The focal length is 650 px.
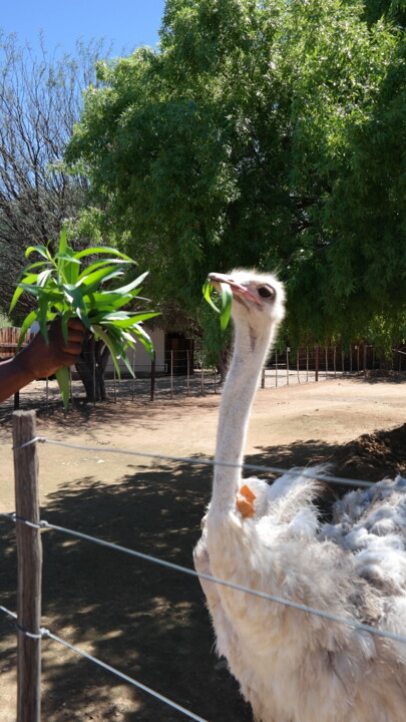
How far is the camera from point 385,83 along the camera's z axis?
571 cm

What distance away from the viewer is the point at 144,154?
7.41 meters

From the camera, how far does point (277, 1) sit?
26.0ft

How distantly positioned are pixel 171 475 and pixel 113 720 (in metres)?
6.19

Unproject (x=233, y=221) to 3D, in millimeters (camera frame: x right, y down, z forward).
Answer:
(340, -1580, 7348)

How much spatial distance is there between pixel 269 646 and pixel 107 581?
3146 millimetres

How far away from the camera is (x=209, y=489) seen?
8.64m

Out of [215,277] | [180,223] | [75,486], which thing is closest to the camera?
[215,277]

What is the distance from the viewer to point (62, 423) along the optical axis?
14359mm

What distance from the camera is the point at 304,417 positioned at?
572 inches

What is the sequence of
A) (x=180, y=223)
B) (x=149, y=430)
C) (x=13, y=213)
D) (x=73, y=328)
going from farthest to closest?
1. (x=13, y=213)
2. (x=149, y=430)
3. (x=180, y=223)
4. (x=73, y=328)

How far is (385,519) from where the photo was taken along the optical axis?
345 centimetres

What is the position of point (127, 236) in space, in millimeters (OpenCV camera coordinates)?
(-1303, -2163, 11266)

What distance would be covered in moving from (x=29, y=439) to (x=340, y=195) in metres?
4.27

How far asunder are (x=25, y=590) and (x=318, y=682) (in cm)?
122

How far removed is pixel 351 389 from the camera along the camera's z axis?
21.3 metres

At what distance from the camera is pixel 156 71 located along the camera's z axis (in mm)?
8656

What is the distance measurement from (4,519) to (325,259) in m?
4.62

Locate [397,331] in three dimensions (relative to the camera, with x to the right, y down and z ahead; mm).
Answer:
(2402, -365, 8031)

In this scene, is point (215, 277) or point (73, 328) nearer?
point (73, 328)

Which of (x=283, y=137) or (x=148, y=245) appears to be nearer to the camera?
(x=283, y=137)

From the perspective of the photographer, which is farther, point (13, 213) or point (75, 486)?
point (13, 213)

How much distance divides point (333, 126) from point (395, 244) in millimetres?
1191
